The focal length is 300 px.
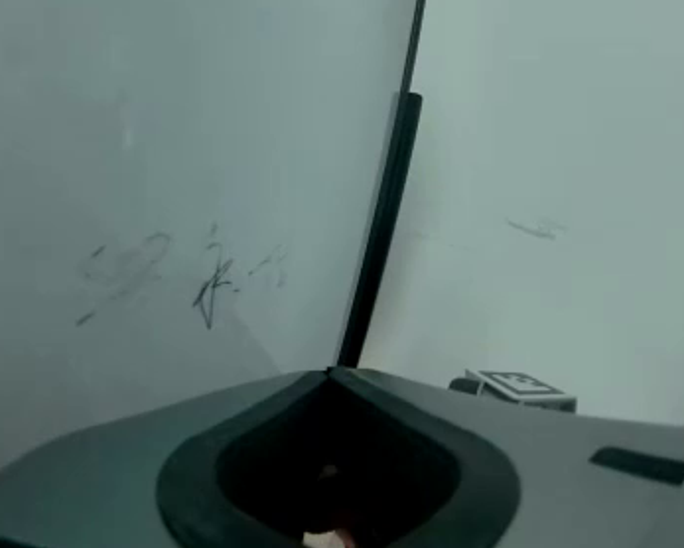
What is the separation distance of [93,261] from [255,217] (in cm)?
6.8

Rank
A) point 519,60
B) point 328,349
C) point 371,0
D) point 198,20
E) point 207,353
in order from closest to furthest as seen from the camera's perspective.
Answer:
point 198,20 → point 207,353 → point 371,0 → point 328,349 → point 519,60

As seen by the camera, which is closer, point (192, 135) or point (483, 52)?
point (192, 135)

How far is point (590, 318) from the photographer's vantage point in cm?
54.5

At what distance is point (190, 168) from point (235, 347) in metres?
0.087

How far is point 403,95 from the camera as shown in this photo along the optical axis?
256 mm

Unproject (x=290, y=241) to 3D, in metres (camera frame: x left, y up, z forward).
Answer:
(0.027, 0.017, 0.155)

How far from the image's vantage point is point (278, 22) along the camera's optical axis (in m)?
0.091

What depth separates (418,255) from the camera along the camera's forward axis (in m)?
0.527

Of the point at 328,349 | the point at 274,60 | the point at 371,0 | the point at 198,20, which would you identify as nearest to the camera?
the point at 198,20

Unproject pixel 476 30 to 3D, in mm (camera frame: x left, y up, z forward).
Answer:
(-264, 447, 425)

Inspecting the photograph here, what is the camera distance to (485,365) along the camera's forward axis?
578 millimetres

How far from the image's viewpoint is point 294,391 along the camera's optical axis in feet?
0.310

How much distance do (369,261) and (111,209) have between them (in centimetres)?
24.5

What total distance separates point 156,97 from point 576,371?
81.5cm

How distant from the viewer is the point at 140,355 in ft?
0.283

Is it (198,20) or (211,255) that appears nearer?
(198,20)

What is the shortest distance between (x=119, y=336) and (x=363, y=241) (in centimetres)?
22.0

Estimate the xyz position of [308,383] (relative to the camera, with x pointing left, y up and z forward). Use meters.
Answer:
(0.011, -0.038, 0.101)

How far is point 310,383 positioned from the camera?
10.1cm

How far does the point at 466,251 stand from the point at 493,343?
0.201 meters

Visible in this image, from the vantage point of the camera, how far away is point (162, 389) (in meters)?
0.099

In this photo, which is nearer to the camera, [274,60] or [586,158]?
[274,60]
